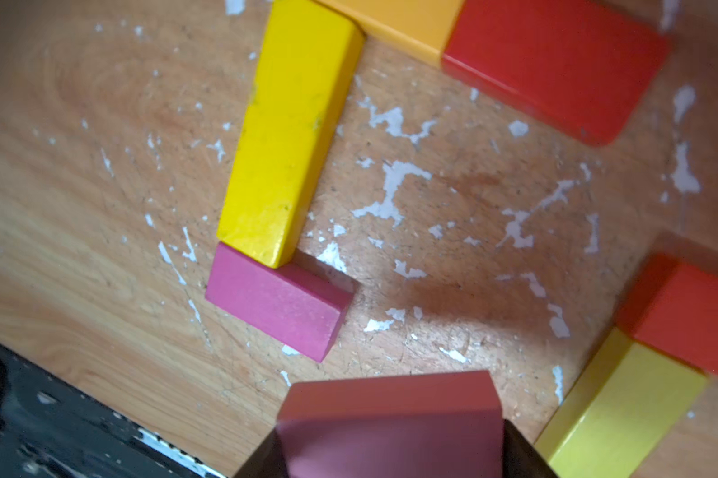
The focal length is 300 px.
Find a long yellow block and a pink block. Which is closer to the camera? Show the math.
Long yellow block: at (636, 390), depth ≈ 11.1 cm
Pink block: at (396, 435), depth ≈ 8.0 cm
Compare the depths: 8.0 < 11.1
Closer: pink block
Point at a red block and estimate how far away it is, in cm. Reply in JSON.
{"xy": [697, 317], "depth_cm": 10.1}
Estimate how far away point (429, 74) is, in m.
0.11
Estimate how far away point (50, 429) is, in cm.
21.0
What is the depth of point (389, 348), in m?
0.14
